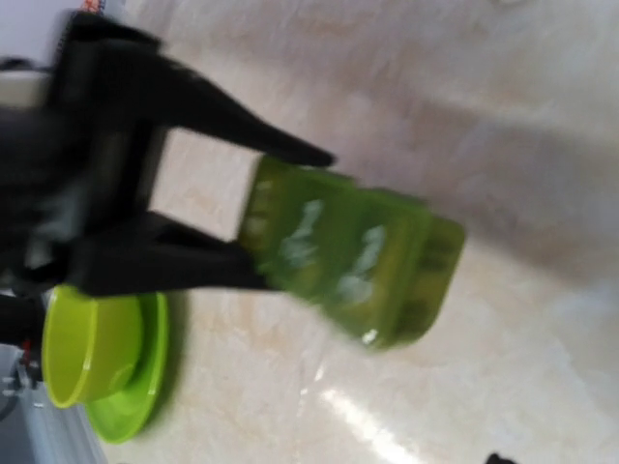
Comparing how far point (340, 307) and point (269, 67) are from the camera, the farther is point (269, 67).
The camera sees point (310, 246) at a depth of 5.9 inches.
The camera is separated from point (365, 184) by 9.5 inches.
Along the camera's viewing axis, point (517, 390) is 6.4 inches out.
